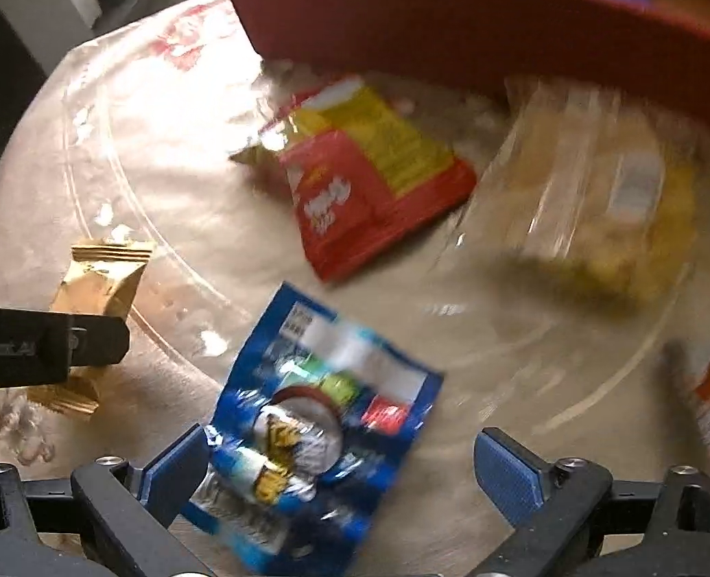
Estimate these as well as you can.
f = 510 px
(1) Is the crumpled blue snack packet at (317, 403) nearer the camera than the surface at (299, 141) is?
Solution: yes
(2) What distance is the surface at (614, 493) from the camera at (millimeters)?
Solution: 82 mm
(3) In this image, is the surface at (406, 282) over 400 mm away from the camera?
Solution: no
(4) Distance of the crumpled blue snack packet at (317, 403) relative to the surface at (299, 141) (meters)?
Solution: 0.10 m
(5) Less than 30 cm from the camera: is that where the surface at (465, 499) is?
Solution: yes
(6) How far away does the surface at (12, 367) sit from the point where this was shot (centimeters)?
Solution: 10 cm
